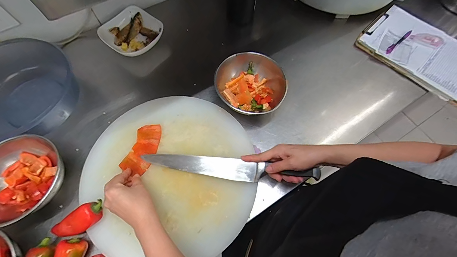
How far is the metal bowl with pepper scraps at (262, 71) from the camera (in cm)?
51.3
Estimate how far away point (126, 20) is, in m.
0.573
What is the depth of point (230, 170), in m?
0.421
